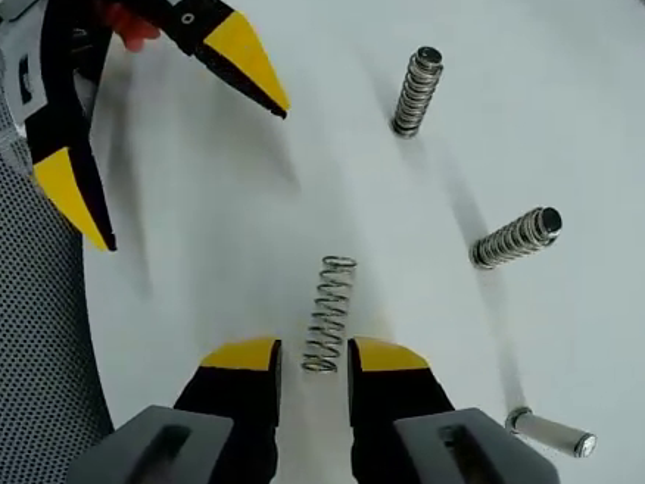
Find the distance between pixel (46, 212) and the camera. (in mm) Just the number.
146
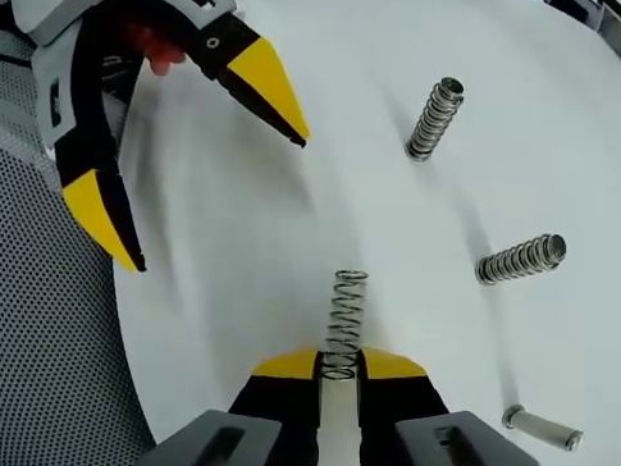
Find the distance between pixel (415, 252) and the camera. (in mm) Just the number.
134
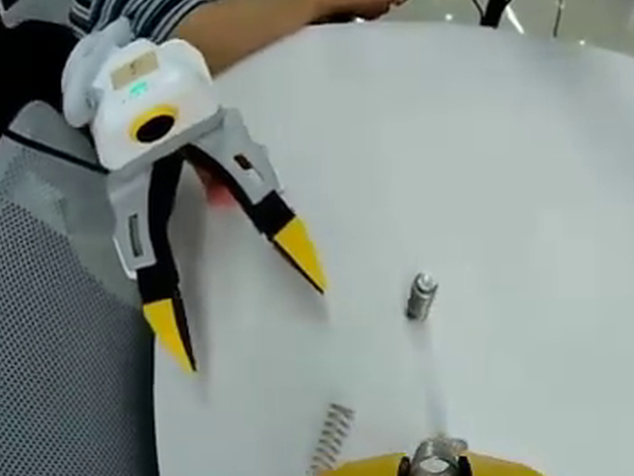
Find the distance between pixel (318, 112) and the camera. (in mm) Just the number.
376
